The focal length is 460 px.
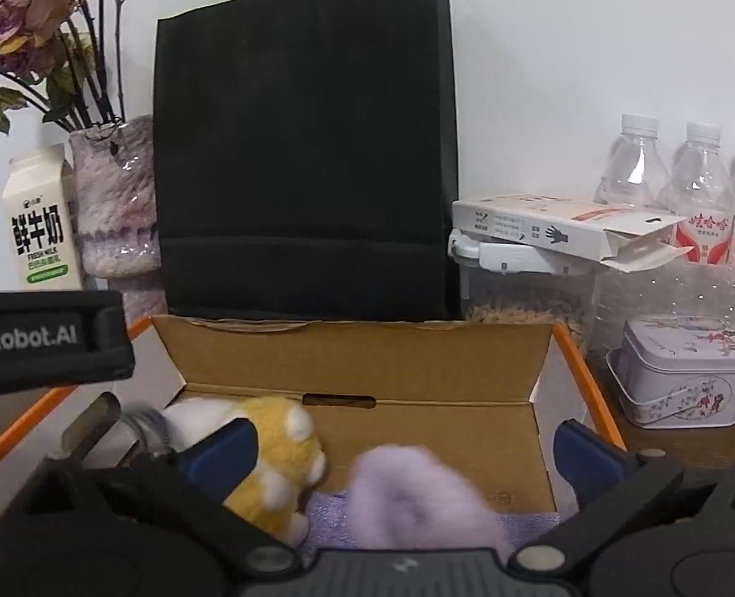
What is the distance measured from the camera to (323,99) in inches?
11.97

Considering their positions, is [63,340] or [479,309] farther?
[479,309]

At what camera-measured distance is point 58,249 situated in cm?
39.3

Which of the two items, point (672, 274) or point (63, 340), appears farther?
point (672, 274)

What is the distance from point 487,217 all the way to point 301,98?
159mm

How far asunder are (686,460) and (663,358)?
7.6cm

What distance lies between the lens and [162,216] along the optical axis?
377 millimetres

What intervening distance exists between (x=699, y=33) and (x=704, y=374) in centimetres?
30.5

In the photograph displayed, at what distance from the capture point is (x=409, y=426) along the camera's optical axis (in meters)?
0.32

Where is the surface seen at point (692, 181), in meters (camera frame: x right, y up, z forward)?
(0.279, 0.106, 0.319)

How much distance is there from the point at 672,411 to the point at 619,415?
4.4 centimetres

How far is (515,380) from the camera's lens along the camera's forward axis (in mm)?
328

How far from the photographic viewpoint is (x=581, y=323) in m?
0.32

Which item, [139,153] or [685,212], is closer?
[685,212]

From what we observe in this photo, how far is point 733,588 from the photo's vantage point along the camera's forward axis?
36mm

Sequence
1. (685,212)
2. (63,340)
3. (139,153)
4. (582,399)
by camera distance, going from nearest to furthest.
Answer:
(63,340), (582,399), (685,212), (139,153)

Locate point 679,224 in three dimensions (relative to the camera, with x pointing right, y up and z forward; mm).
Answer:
(255, 64, 314)

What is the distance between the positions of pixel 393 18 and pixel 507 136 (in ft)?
0.54

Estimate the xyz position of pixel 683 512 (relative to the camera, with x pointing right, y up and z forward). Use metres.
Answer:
(0.062, -0.043, 0.069)

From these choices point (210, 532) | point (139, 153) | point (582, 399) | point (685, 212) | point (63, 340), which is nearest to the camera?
point (210, 532)

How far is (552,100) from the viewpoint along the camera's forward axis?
357 millimetres

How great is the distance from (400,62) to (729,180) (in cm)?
30.6

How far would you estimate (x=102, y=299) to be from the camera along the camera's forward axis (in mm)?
95
